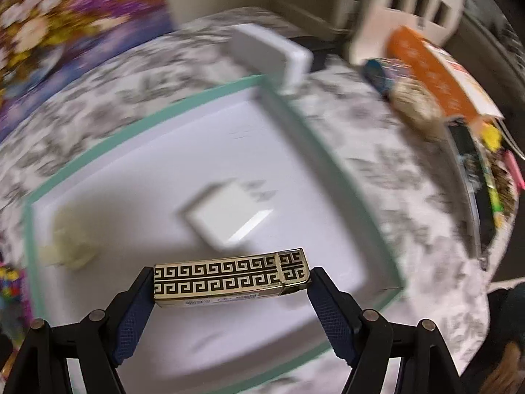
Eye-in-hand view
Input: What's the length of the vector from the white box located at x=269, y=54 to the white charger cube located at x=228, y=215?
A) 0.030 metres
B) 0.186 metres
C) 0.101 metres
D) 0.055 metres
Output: B
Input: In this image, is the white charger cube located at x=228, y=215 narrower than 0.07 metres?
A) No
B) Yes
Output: B
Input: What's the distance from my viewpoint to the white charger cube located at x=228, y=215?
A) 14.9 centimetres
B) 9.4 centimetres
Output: A
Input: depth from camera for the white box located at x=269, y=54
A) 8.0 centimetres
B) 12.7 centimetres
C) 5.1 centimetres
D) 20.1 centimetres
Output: D
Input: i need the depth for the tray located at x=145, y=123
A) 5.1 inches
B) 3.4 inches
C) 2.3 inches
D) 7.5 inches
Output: D
